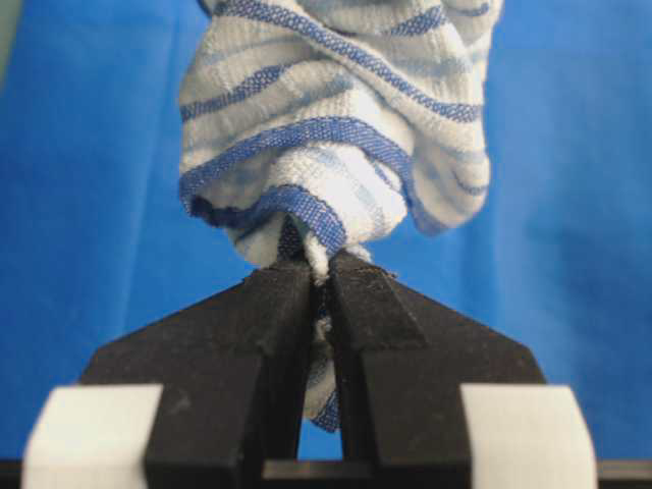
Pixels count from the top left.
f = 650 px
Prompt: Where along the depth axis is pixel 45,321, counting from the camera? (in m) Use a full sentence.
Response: The range from the camera to pixel 45,321 is 0.570 meters.

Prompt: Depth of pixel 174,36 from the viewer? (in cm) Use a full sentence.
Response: Pixel 174,36 lies at roughly 66.9 centimeters from the camera.

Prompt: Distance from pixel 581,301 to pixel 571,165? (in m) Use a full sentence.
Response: The real-world distance between pixel 571,165 and pixel 581,301 is approximately 0.136 meters.

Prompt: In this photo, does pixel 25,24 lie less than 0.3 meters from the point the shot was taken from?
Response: No

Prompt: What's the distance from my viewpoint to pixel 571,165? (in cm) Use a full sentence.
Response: Relative to the camera, pixel 571,165 sits at a depth of 62.3 centimeters.

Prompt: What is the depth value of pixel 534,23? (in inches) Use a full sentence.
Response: From the lens, pixel 534,23 is about 26.6 inches away.

